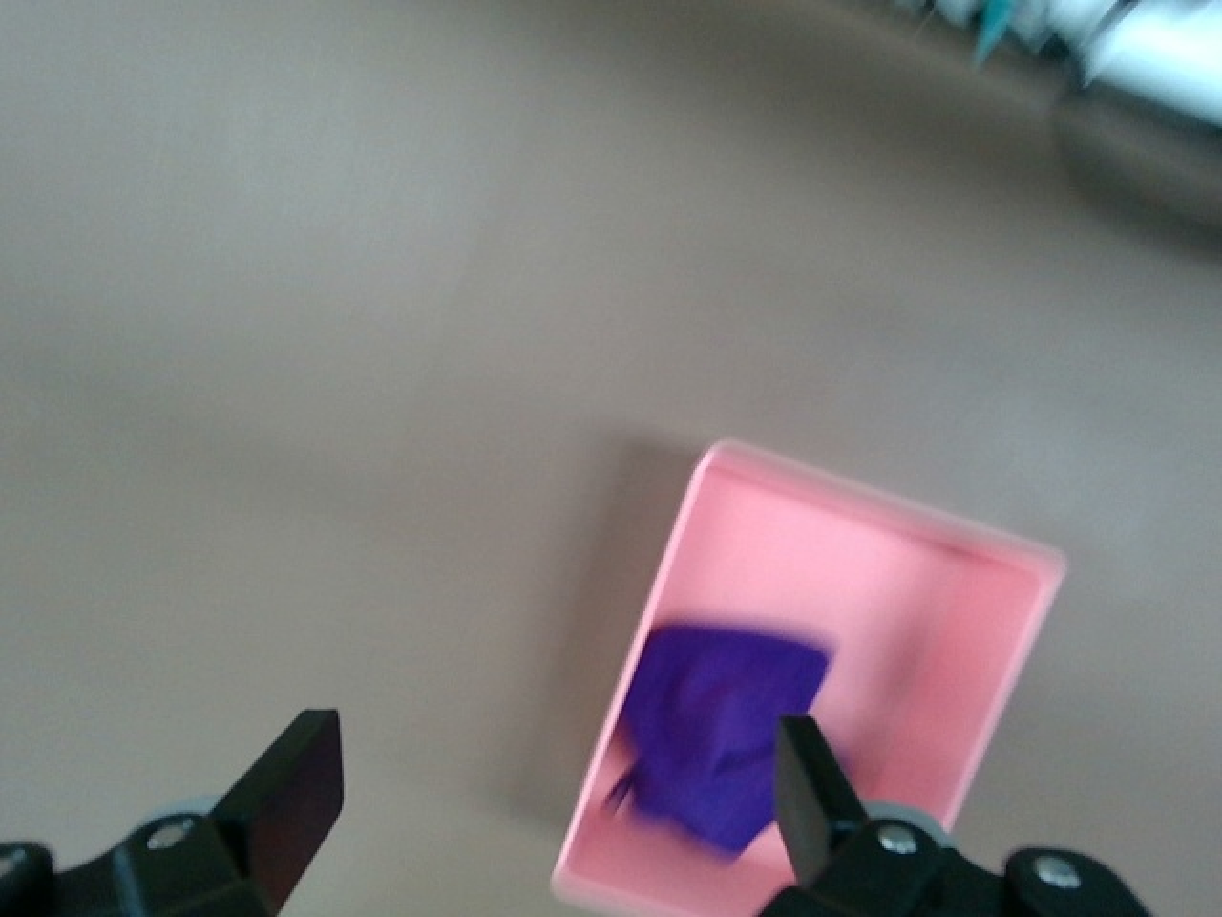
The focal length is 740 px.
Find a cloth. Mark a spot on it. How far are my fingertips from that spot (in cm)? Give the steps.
Where the fingertips would meet: pixel (567, 730), depth ≈ 16.4 cm
Cloth: pixel (726, 734), depth ≈ 54.4 cm
Forward = object depth - fingertip depth = 54.4 - 16.4 = 38.0 cm
Right of the fingertips ≈ 9.3 cm
Down from the fingertips ≈ 14.2 cm
Straight-line distance = √(forward² + right² + down²) = √(38.0² + 9.3² + 14.2²) = 41.6 cm
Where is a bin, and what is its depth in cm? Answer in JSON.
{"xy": [860, 505], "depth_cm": 56.6}
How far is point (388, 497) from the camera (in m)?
0.57
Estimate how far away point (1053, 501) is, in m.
0.57
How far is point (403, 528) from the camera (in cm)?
57.7
